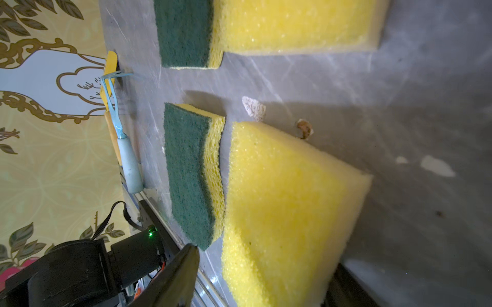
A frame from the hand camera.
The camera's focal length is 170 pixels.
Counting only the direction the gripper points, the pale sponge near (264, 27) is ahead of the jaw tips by 25 mm.
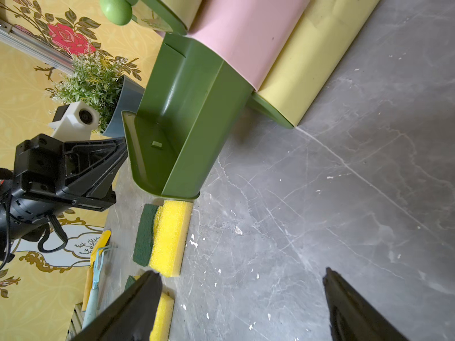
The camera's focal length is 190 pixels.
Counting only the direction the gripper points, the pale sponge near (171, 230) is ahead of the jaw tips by 196 mm.
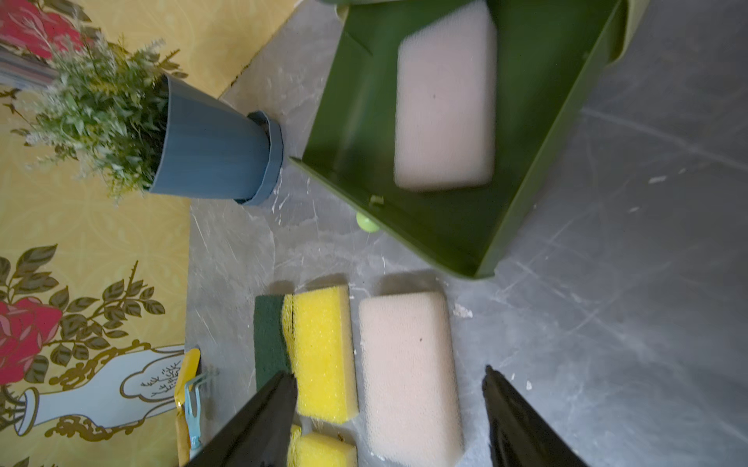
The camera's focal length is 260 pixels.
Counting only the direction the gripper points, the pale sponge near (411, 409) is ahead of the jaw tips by 58 mm.
